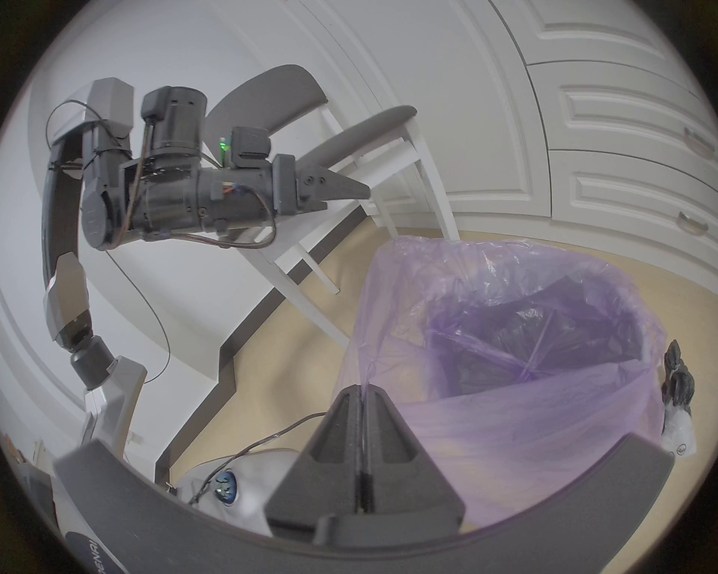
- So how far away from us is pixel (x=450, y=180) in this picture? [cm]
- Roughly 51.1 centimeters from the viewpoint.
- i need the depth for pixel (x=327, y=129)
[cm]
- 62.5 centimeters from the camera.
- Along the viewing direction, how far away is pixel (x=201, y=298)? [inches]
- Maybe 31.7 inches.
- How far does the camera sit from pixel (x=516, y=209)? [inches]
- Roughly 16.4 inches from the viewpoint.
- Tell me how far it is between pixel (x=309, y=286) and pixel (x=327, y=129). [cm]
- Straight line: 72.4 centimeters.
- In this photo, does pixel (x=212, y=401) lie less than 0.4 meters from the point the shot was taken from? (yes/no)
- no
